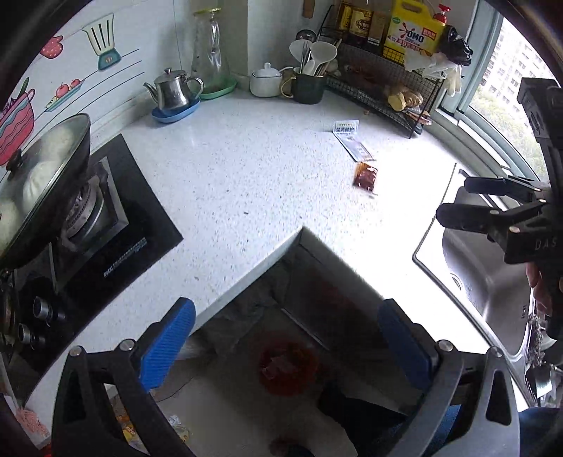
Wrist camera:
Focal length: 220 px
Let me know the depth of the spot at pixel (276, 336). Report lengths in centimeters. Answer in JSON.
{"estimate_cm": 85.4}
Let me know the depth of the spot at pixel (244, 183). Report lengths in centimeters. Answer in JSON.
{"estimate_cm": 33.0}
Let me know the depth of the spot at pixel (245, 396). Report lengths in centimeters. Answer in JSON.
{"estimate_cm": 74.4}
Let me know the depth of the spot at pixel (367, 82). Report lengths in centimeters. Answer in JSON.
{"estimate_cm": 47.2}
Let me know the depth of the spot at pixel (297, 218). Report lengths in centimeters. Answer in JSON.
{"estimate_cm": 30.5}
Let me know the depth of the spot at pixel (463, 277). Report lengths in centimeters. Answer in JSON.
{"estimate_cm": 27.2}
